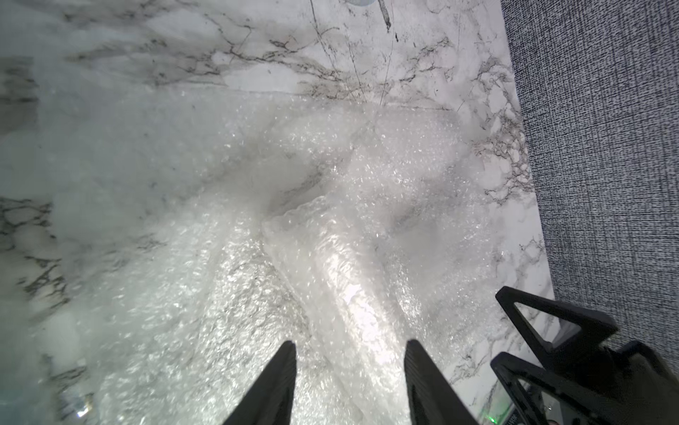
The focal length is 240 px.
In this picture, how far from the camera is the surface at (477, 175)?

35.0 cm

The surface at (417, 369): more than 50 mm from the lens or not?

yes

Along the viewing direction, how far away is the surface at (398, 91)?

27.5 cm

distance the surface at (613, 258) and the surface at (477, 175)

33.3 cm

